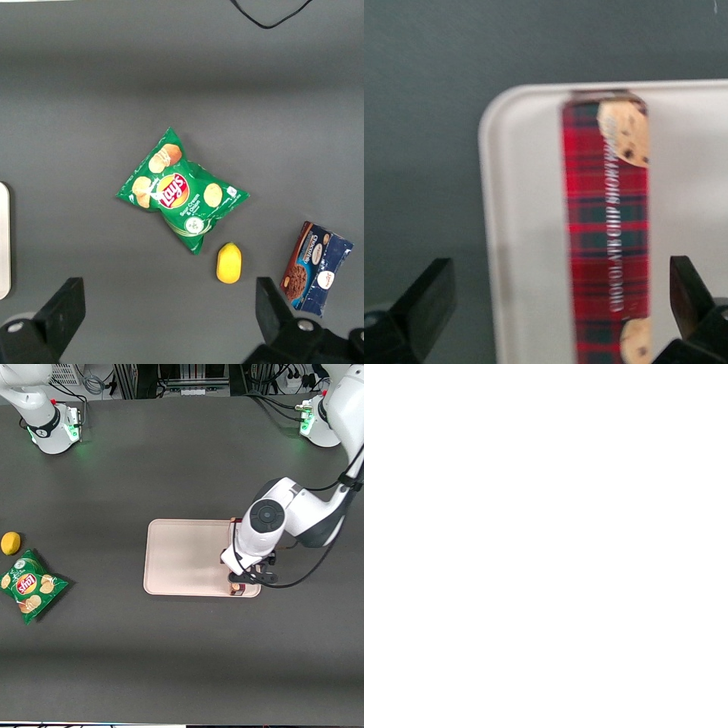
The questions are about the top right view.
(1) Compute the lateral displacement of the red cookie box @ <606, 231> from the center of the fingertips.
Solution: Right: 20 millimeters
